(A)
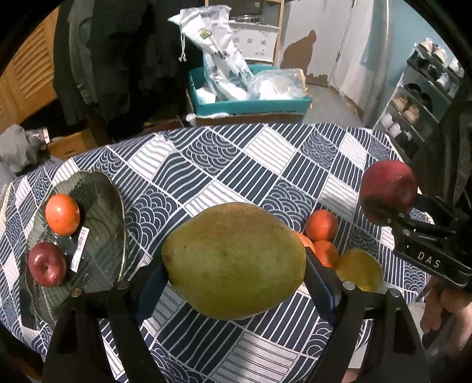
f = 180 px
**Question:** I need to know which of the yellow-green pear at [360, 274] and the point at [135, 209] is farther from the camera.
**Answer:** The point at [135, 209]

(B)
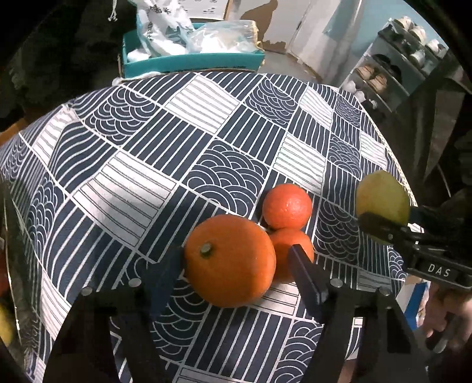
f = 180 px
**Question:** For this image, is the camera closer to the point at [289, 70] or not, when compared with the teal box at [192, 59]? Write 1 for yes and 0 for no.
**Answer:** 0

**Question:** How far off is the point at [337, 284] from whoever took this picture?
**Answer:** 6.8 cm

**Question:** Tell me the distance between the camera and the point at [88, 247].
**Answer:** 10.2 cm

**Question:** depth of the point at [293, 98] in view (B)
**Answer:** 25.6 cm

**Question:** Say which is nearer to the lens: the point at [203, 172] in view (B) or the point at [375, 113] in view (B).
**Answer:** The point at [203, 172] in view (B)

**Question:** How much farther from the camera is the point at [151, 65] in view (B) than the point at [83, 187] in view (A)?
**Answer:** 3.9 cm

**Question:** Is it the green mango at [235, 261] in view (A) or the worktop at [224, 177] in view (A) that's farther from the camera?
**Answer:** The worktop

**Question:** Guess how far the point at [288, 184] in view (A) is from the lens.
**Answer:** 27.8 cm

